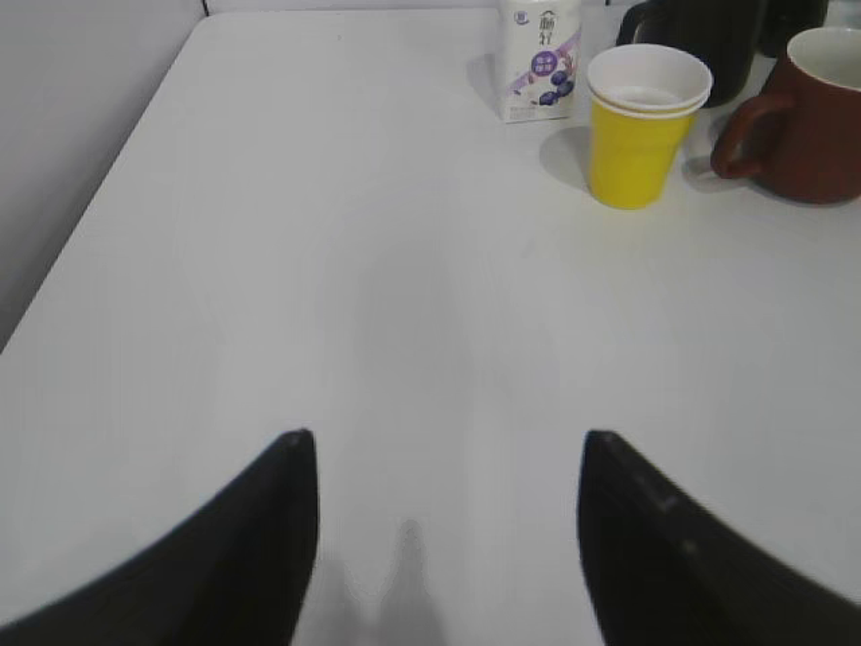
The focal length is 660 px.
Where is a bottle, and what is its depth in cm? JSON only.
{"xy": [540, 30], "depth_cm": 45.7}
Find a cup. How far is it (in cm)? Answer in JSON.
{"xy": [797, 131], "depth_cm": 40.2}
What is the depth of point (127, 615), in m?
0.07
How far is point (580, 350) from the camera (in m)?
0.36
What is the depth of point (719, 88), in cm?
49.9
